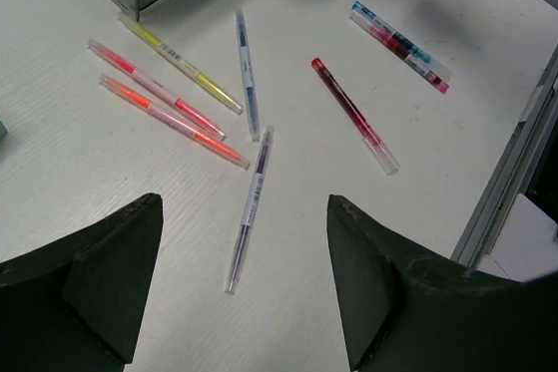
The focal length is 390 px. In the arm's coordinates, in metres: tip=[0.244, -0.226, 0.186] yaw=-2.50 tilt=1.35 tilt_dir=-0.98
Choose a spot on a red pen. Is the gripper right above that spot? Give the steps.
Red pen: pixel (387, 161)
Spot straight below the gripper: (194, 278)
Error right in the picture: about 0.182 m
Error up in the picture: about 0.121 m
Picture right, in the arm's axes = (cos(yaw), sin(yaw)) = (cos(-2.50), sin(-2.50)) = (-0.801, -0.598)
Picture up, in the arm's axes = (-sin(yaw), cos(yaw)) = (0.598, -0.801)
Move = error right * picture right + error up * picture up = 0.182 * (-0.801, -0.598) + 0.121 * (0.598, -0.801) = (-0.073, -0.206) m
New position = tip + move = (0.244, -0.226) + (-0.073, -0.206) = (0.171, -0.432) m
Length of the move = sqrt((-0.073)^2 + (-0.206)^2) = 0.219 m
Lined up (within 0.02 m)? 0.219 >= 0.02, so no
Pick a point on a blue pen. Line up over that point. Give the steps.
Blue pen: pixel (241, 28)
Spot straight below the gripper: (194, 278)
Error right in the picture: about 0.027 m
Error up in the picture: about 0.255 m
Picture right, in the arm's axes = (cos(yaw), sin(yaw)) = (cos(-2.50), sin(-2.50)) = (-0.801, -0.598)
Picture up, in the arm's axes = (-sin(yaw), cos(yaw)) = (0.598, -0.801)
Move = error right * picture right + error up * picture up = 0.027 * (-0.801, -0.598) + 0.255 * (0.598, -0.801) = (0.131, -0.220) m
New position = tip + move = (0.244, -0.226) + (0.131, -0.220) = (0.375, -0.446) m
Length of the move = sqrt(0.131^2 + (-0.220)^2) = 0.256 m
Lined up before the move (within 0.02 m)? 0.256 >= 0.02, so no
